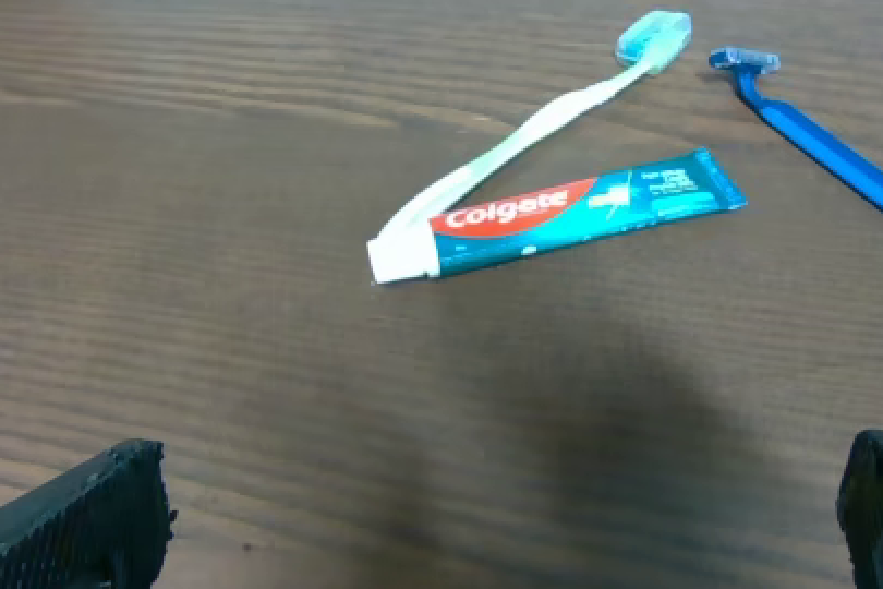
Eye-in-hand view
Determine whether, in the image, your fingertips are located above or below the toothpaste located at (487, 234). below
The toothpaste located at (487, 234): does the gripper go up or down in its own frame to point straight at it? down
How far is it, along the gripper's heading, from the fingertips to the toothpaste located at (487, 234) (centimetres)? 16.2 centimetres
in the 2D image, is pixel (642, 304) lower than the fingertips no
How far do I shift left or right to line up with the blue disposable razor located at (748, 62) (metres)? right: 0.117 metres
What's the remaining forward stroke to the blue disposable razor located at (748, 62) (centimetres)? 24.7 centimetres
